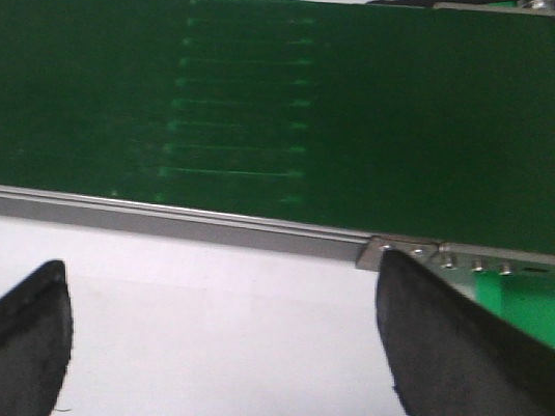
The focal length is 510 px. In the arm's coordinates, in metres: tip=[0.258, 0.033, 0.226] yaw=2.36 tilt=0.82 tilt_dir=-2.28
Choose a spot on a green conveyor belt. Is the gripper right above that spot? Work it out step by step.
Green conveyor belt: at (404, 120)
Spot straight below the gripper: (260, 365)
Offset right in the image ≈ 0.090 m
Offset up in the image ≈ 0.122 m
Image right, in the arm's axes = (cos(yaw), sin(yaw)) = (cos(2.36), sin(2.36)) = (-0.710, 0.704)
Image up, in the arm's axes = (-sin(yaw), cos(yaw)) = (-0.704, -0.710)
Move = offset right · image right + offset up · image up = 0.090 · (-0.710, 0.704) + 0.122 · (-0.704, -0.710) = (-0.150, -0.023) m
Target = tip + move = (0.258, 0.033) + (-0.150, -0.023) = (0.108, 0.010) m
Distance to move = √((-0.150)² + (-0.023)²) = 0.152 m
Lined up (within 0.02 m)? 0.152 ≥ 0.02, so no
